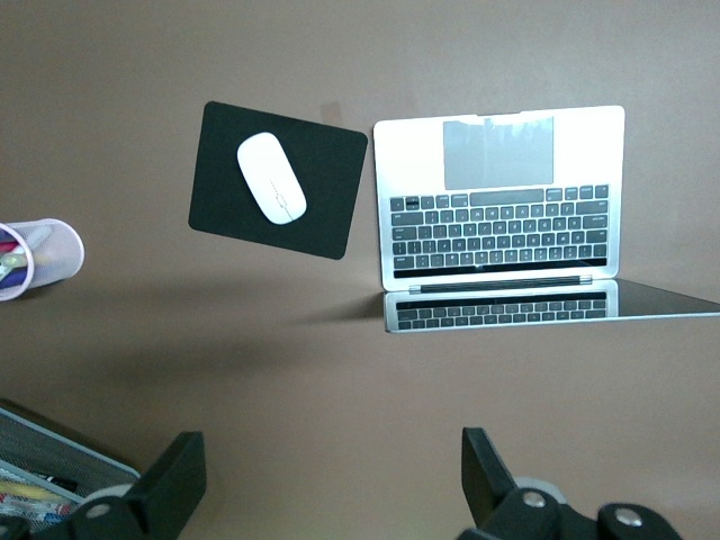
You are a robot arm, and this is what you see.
Q1. In the camera's view, would moving the gripper a little to the right bring it sideways nearer to the laptop?
A1. Yes.

Q2. To centre the laptop in the shot, which way should the camera pan, right or left?
A2. Right.

